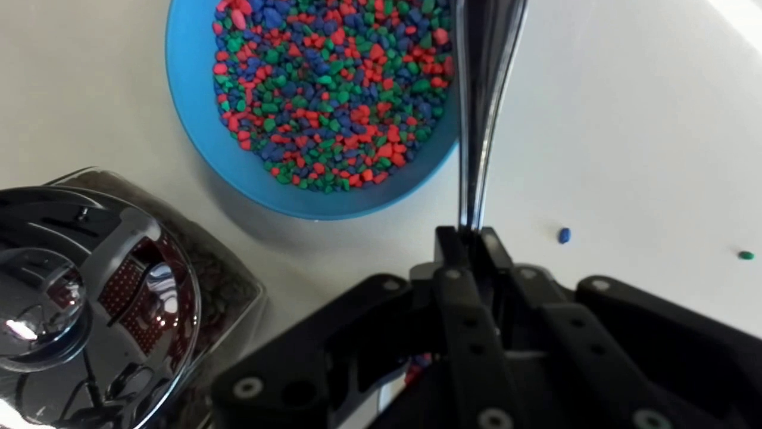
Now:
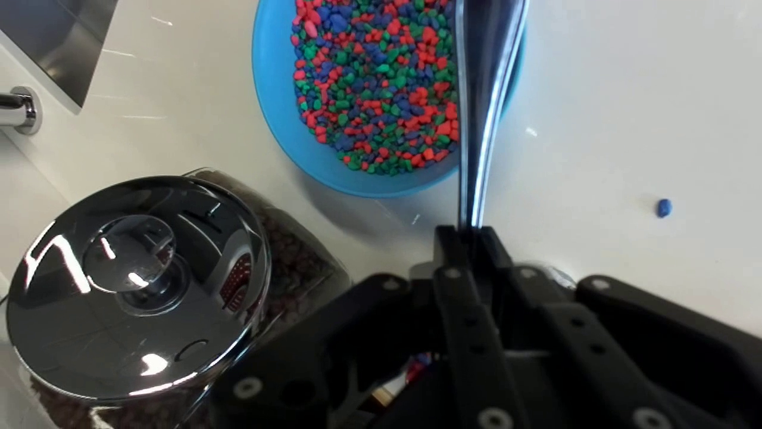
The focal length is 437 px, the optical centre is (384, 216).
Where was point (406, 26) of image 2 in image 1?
[352, 38]
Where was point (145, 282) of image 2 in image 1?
[37, 332]
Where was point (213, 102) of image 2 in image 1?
[89, 77]
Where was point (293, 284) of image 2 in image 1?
[218, 313]
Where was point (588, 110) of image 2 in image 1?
[511, 143]
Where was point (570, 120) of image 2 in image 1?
[495, 151]
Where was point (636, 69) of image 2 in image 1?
[554, 112]
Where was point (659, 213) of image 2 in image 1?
[561, 240]
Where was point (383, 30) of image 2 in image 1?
[326, 37]
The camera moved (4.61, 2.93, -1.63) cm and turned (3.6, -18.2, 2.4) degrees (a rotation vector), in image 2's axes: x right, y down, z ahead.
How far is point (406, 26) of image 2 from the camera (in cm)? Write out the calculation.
In image 1: (352, 38)
Lens distortion: small
With the camera's turn undone = (352, 38) rotated by (-3.6, 18.2, -2.4) degrees = (485, 64)
Parallax in x = 485 - 406 = 79 px
Pixels from centre = 485 - 384 = 101 px
Depth = (focal length * move right - pixels from centre * move ahead) / parallax = (437 * 4.61 - 101 * (-1.63)) / 79 = (2014.57 - (-164.63)) / 79 = 2179.2 / 79 = 27.6 cm
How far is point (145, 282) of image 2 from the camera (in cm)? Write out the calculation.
In image 1: (37, 332)
Lens distortion: small
With the camera's turn undone = (37, 332) rotated by (-3.6, 18.2, -2.4) degrees = (224, 350)
Parallax in x = 224 - 145 = 79 px
Pixels from centre = 224 - 384 = -160 px
Depth = (focal length * move right - pixels from centre * move ahead) / parallax = (437 * 4.61 - (-160) * (-1.63)) / 79 = (2014.57 - 260.8) / 79 = 1753.77 / 79 = 22.2 cm
